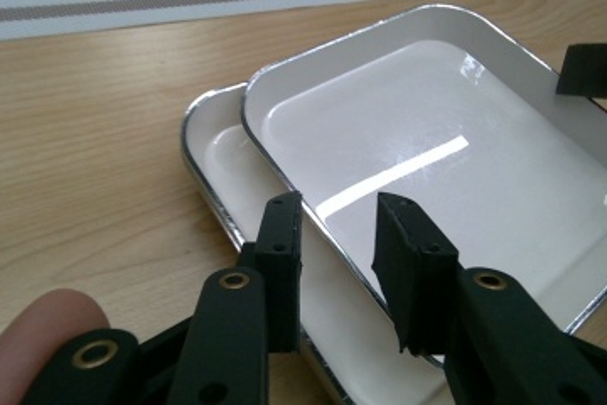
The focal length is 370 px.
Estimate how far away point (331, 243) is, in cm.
13.0
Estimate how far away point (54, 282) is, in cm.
12.4
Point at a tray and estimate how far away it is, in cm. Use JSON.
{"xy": [415, 112], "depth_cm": 19.7}
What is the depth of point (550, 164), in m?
0.190
